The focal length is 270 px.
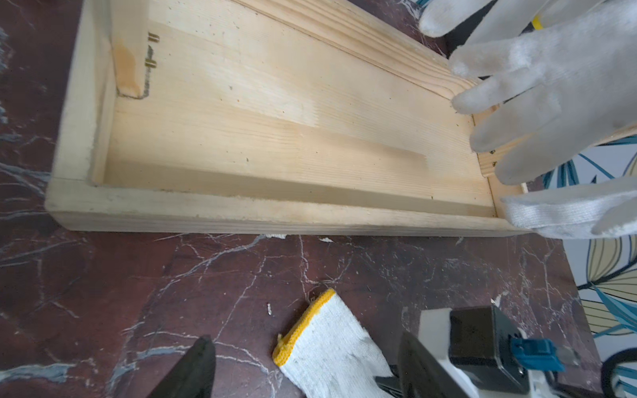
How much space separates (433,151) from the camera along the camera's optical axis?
0.409 meters

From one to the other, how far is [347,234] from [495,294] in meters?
0.291

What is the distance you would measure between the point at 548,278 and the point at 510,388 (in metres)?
0.500

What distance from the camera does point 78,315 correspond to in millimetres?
156

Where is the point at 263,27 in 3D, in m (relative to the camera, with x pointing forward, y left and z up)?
(0.278, 0.059, 0.171)

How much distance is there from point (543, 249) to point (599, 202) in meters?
0.506

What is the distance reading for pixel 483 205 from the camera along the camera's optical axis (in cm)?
45.3

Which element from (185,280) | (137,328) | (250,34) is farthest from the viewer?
(250,34)

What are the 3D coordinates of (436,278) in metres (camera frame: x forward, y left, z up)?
(0.350, -0.149, -0.093)

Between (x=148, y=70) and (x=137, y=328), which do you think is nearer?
(x=137, y=328)

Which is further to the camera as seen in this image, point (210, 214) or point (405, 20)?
point (405, 20)

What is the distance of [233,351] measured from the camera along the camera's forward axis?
200 millimetres

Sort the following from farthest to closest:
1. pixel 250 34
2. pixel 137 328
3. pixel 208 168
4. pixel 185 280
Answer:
pixel 250 34
pixel 208 168
pixel 185 280
pixel 137 328

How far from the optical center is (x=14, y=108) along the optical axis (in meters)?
0.157

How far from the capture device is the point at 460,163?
0.445 meters

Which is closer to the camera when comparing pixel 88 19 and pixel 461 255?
pixel 88 19

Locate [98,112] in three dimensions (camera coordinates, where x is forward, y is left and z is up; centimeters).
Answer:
(14.0, 12.1, 4.5)

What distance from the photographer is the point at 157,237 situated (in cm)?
18.9

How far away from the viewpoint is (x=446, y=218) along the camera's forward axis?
29.8cm

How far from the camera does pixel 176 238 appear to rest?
7.69 inches

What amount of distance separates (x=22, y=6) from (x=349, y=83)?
0.293 meters

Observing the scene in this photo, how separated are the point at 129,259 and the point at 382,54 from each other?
0.343 meters

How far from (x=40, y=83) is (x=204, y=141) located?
106mm
